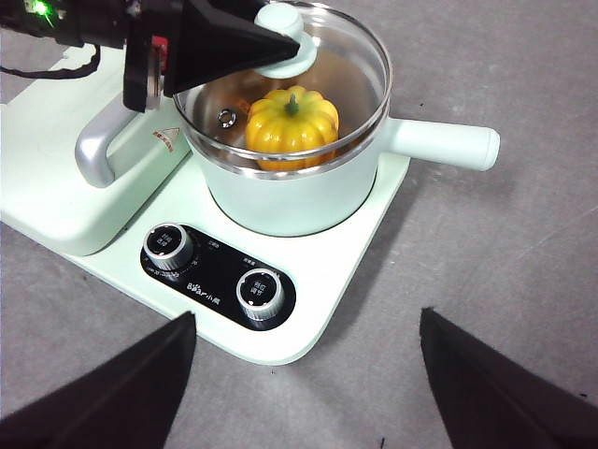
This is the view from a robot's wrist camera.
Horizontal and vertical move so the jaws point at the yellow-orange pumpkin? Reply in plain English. Aiming the tool tip at the yellow-orange pumpkin without moving forward requires 13 millimetres to the left and 22 millimetres up.
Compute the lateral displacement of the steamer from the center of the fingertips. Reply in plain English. The lateral move that lines the hand up with the steamer is 13 millimetres to the left.
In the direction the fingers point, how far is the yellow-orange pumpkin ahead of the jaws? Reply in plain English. The yellow-orange pumpkin lies ahead of the gripper tips, along the gripper axis, by 238 millimetres.
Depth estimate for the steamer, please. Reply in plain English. Along the camera's viewing axis, the steamer is 302 millimetres out.
